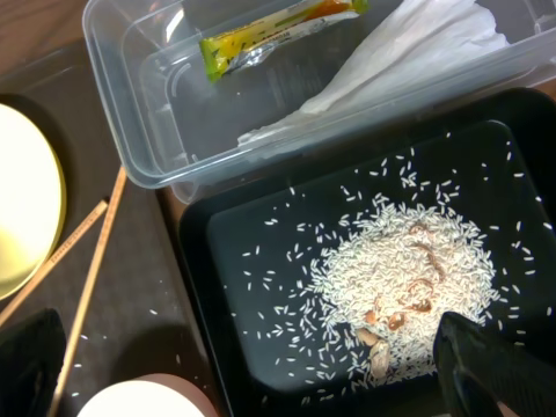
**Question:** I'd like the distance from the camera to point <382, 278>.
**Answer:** 0.295 meters from the camera.

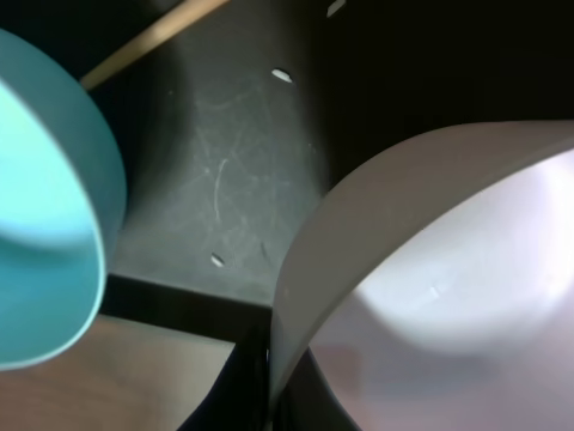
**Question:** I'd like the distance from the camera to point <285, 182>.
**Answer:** 0.143 meters from the camera.

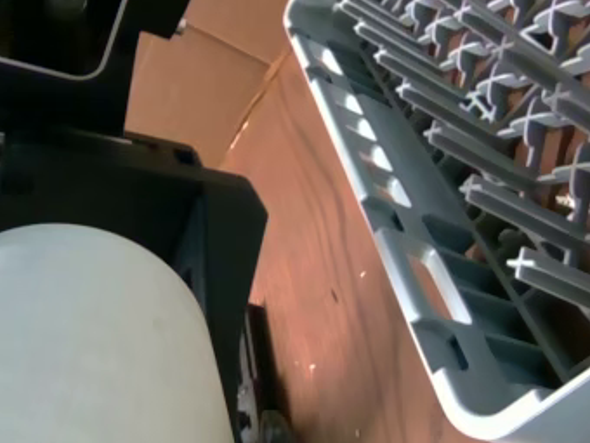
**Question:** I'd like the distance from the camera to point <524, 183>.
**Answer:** 0.347 meters from the camera.

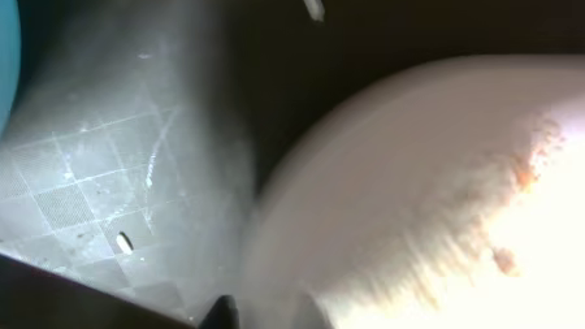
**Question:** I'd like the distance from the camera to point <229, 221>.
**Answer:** 0.116 meters from the camera.

